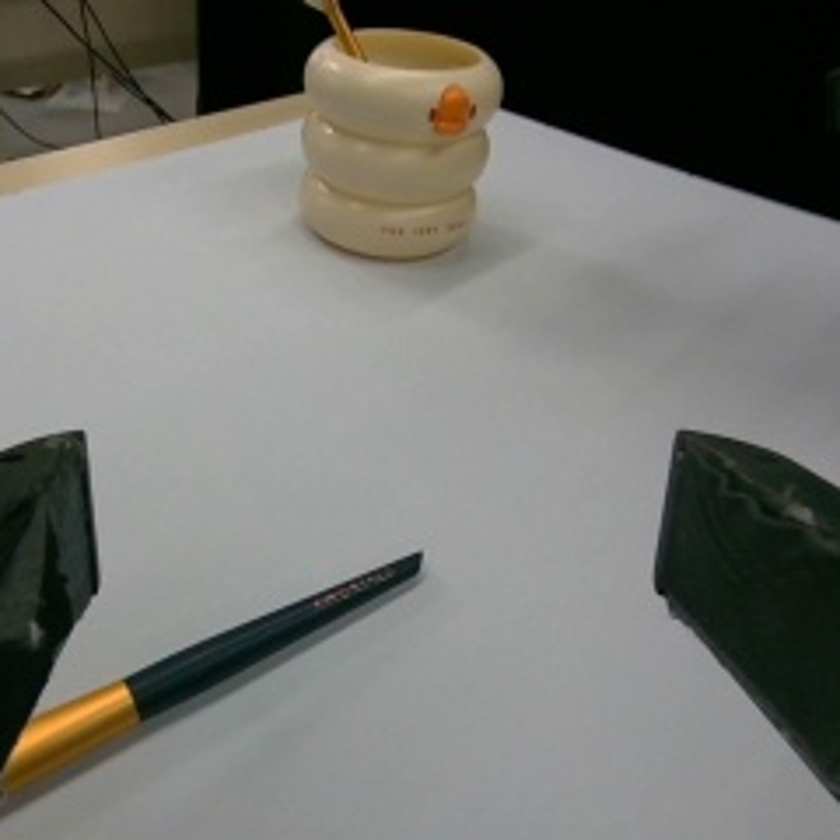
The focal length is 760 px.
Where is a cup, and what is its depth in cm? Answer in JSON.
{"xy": [404, 103], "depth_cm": 36.1}
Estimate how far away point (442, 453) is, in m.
0.303
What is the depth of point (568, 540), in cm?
27.2
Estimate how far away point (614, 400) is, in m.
0.339
